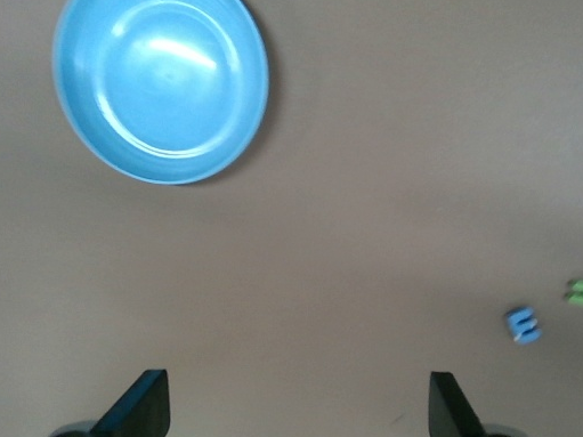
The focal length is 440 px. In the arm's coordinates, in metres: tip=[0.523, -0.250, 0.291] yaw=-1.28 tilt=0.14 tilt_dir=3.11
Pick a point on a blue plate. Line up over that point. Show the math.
Blue plate: at (161, 81)
Going straight down, the gripper lands at: (329, 225)
Offset right in the image ~ -0.159 m
Offset up in the image ~ 0.145 m
Image right, in the arm's axes = (cos(yaw), sin(yaw)) = (cos(-1.28), sin(-1.28)) = (0.287, -0.958)
Image up, in the arm's axes = (-sin(yaw), cos(yaw)) = (0.958, 0.287)
Move = offset right * image right + offset up * image up = -0.159 * (0.287, -0.958) + 0.145 * (0.958, 0.287) = (0.093, 0.194) m
Goal = tip + move = (0.523, -0.250) + (0.093, 0.194) = (0.616, -0.056) m
Length of the move = sqrt(0.093**2 + 0.194**2) = 0.215 m
Already lined up (within 0.02 m)? 0.215 >= 0.02, so no
